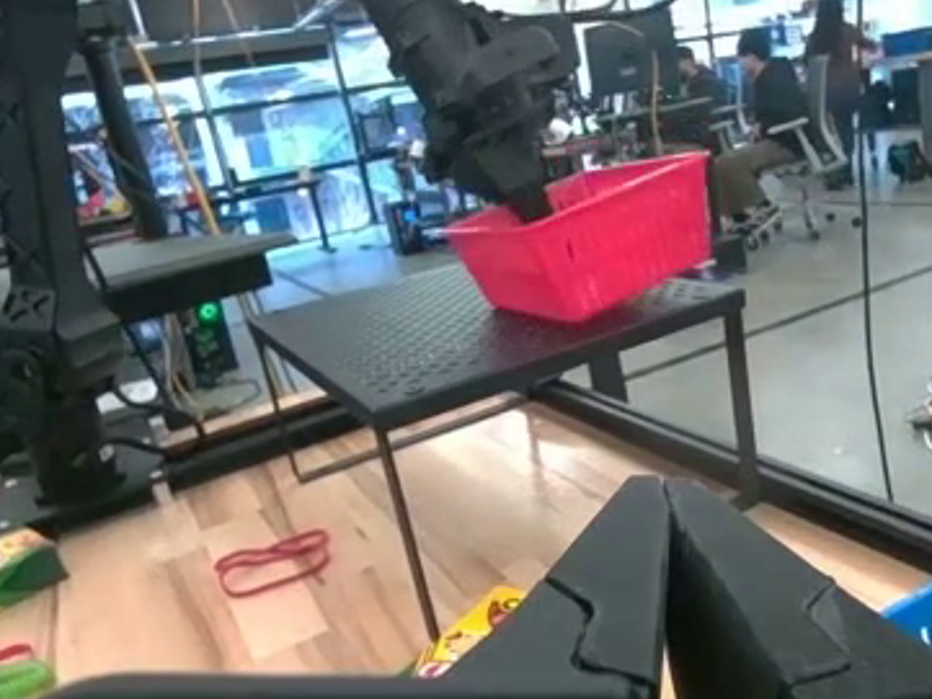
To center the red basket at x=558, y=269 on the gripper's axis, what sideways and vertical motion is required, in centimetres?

Left by 2.8 cm, then down by 4.5 cm

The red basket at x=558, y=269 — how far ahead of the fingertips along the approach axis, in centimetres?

Around 31.2 cm

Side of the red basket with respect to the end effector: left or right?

Left

